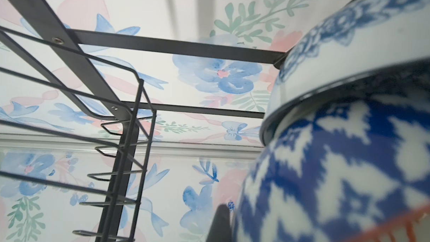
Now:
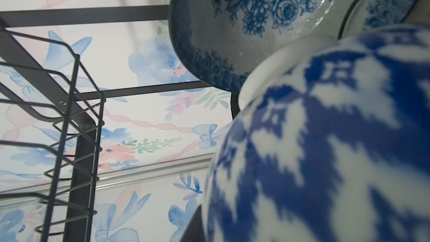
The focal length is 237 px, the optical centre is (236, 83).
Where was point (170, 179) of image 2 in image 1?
[189, 160]
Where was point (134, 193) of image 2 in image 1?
[154, 165]
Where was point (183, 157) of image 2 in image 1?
[206, 142]
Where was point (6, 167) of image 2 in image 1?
[43, 118]
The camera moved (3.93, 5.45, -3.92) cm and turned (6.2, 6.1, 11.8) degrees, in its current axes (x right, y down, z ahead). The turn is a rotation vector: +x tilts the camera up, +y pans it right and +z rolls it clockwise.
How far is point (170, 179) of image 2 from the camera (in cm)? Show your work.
Same point in image 1: (189, 160)
Lens distortion: small, but non-square pixels can throw off triangulation
Depth ≈ 70.5 cm
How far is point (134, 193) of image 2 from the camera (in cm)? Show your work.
Same point in image 1: (154, 165)
Lens distortion: small, but non-square pixels can throw off triangulation
Depth ≈ 67.5 cm
